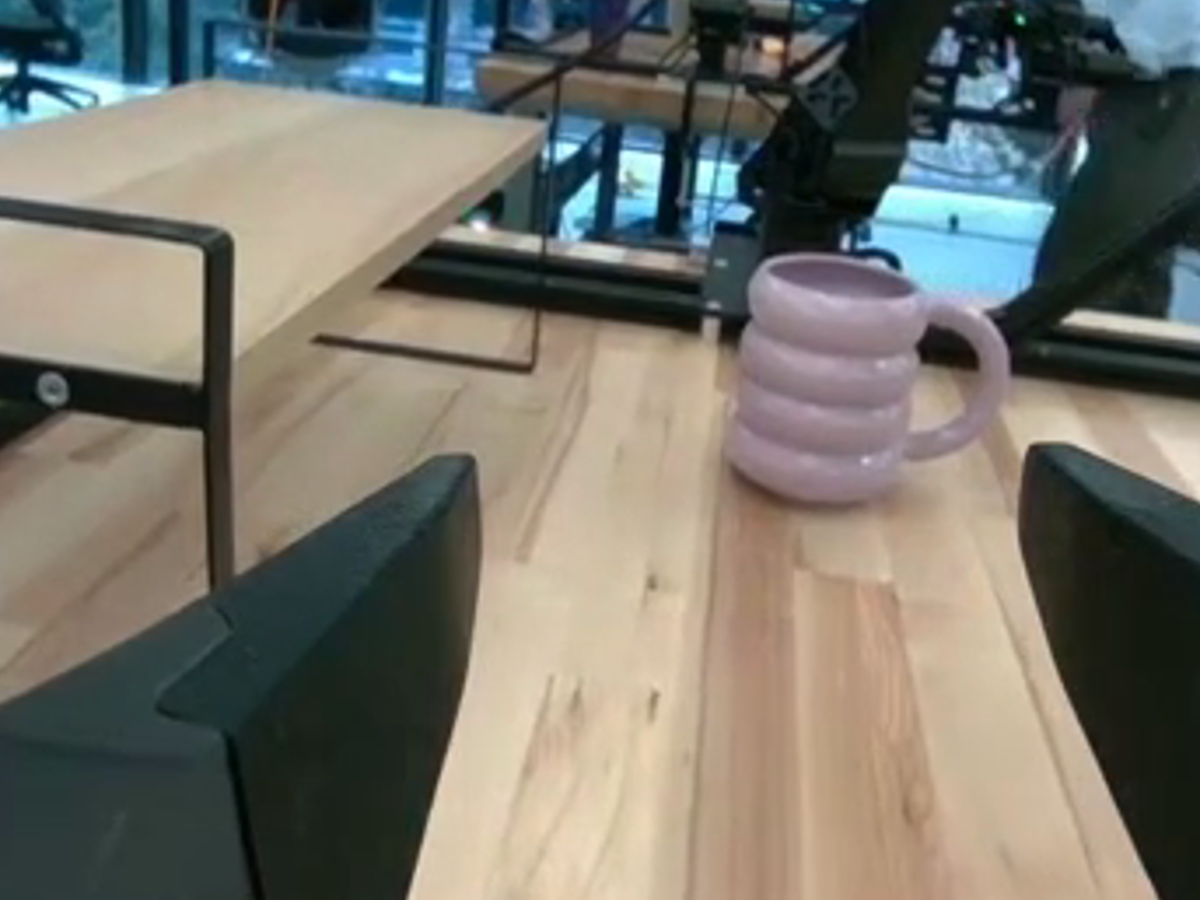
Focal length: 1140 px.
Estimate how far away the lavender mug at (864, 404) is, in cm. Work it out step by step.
Actual span ≈ 11.7 cm
Edge pixels: (845, 503), (892, 269)
Apparent span = √((892 − 845)² + (503 − 269)²) = 239 px
Distance from the camera = focal length × actual span ÷ apparent span = 1140 × 11.7 ÷ 239 = 55.8 cm
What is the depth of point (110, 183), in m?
0.396
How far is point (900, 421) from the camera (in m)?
0.548
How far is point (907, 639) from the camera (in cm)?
45.0
